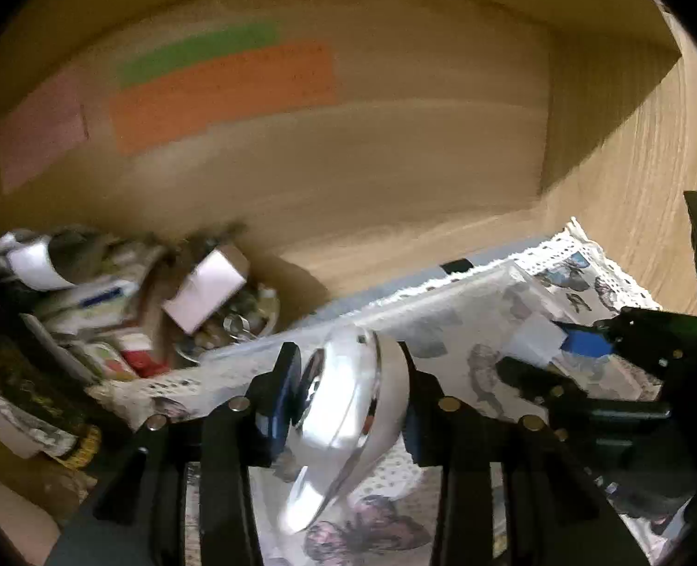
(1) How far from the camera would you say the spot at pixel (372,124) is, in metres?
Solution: Roughly 0.245 m.
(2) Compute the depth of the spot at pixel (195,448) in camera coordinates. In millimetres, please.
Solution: I'd say 63 mm.
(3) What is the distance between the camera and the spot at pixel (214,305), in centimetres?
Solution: Looks like 21.2 cm.
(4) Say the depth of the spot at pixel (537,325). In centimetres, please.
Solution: About 14.1 cm from the camera.
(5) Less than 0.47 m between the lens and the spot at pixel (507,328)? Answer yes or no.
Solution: Yes.
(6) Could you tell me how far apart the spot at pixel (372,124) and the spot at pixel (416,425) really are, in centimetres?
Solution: It comes to 25.9 cm.
